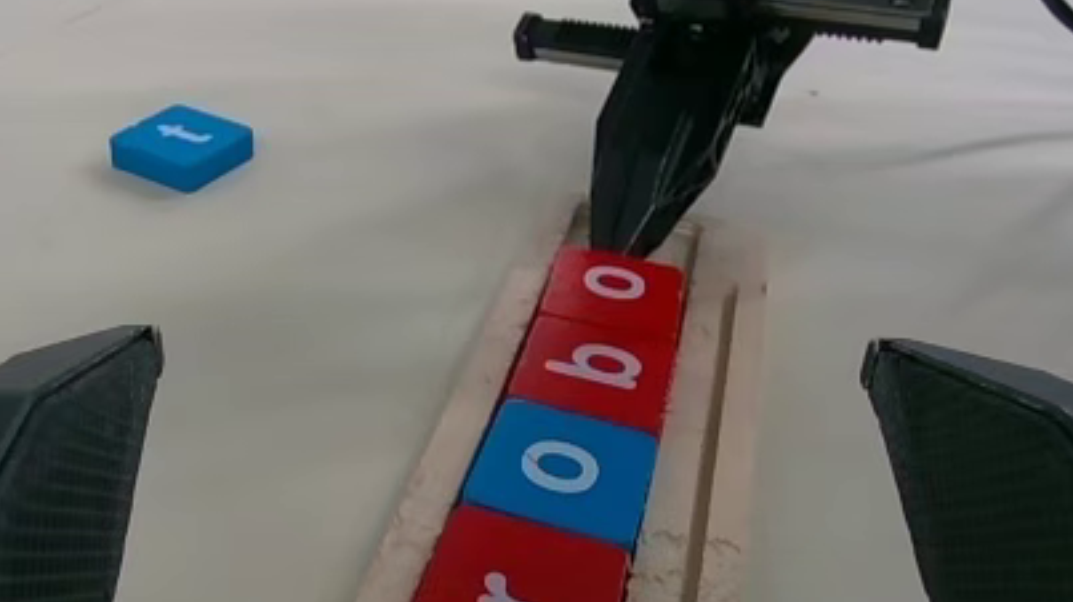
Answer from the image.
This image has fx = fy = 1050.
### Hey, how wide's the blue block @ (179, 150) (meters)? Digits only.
0.035

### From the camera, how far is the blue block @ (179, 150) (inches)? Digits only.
12.2

